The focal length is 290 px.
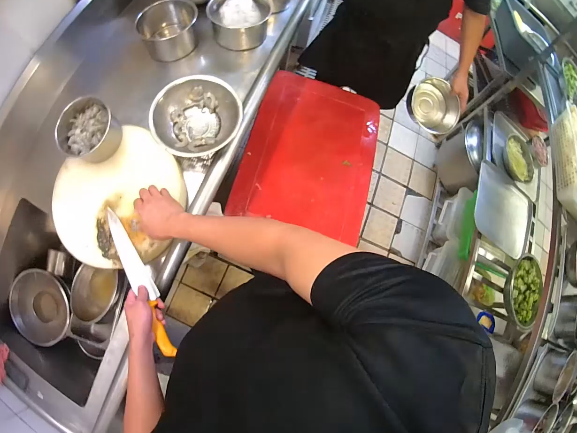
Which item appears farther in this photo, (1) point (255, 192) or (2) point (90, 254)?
(1) point (255, 192)

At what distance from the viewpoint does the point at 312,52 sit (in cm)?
105.6

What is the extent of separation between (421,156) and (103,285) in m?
1.83

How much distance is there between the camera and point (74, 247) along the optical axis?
0.56m

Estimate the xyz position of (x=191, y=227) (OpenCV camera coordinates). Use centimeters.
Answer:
(-16.8, 2.0, 48.7)

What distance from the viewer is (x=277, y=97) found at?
1052 millimetres

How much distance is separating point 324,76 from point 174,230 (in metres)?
1.00

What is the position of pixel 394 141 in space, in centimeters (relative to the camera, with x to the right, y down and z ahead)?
(68.4, -46.1, 170.8)

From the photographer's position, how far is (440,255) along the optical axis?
128.6 cm

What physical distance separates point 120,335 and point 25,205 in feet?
1.94

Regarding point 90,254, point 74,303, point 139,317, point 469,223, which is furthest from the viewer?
point 469,223

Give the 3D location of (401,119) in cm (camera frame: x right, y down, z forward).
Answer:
(76.4, -61.2, 172.3)

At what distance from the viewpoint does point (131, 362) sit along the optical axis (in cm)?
44.1

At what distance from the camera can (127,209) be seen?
0.60 metres

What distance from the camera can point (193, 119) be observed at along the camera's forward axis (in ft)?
2.38

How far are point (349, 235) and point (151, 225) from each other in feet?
2.26

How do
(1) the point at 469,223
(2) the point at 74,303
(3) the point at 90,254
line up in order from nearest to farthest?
(3) the point at 90,254 → (2) the point at 74,303 → (1) the point at 469,223

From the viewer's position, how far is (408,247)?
1592 millimetres

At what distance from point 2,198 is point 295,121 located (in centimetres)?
108.4

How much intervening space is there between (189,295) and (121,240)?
94.9 centimetres

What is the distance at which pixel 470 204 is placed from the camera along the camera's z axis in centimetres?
126.8

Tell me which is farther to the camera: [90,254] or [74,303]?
[74,303]
